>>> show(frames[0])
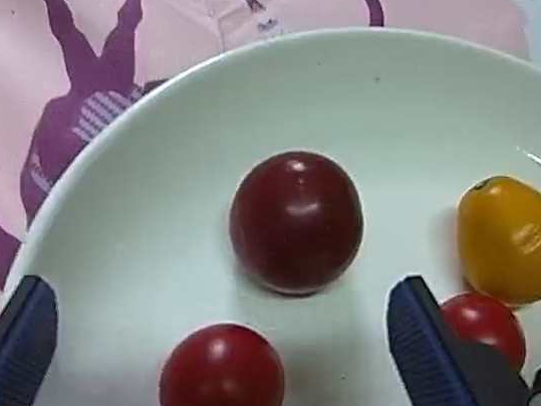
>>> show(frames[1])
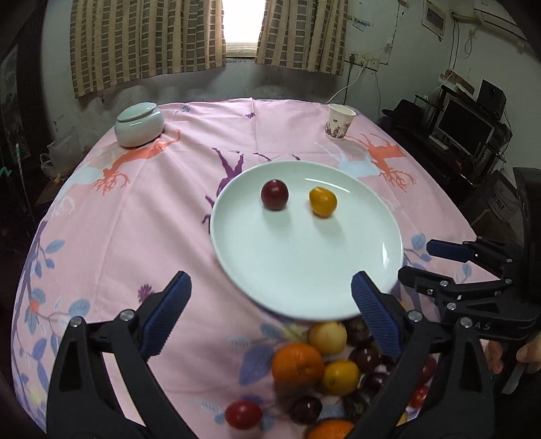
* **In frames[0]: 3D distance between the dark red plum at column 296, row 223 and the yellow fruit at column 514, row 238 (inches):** 3
